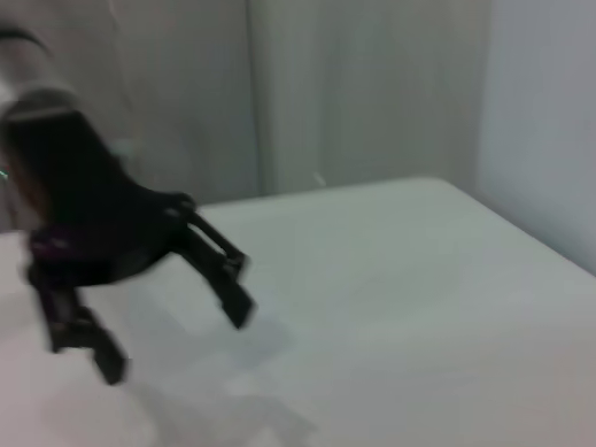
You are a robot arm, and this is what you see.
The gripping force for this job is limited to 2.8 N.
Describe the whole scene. A blurry dark gripper reaches in from the left over a smooth white surface with a rounded far corner. Pale grey and white walls or panels stand behind and to the right of it. Nothing is plainly visible on the open part of the surface.
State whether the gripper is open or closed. It looks open.
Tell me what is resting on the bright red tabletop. The tabletop is white, not red, and its visible surface looks empty.
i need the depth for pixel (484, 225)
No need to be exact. Approximately 0.72 metres
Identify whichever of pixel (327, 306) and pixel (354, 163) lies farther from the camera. Pixel (354, 163)
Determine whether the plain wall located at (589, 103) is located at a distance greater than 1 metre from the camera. No
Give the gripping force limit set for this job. The gripping force limit is 2.8 N.
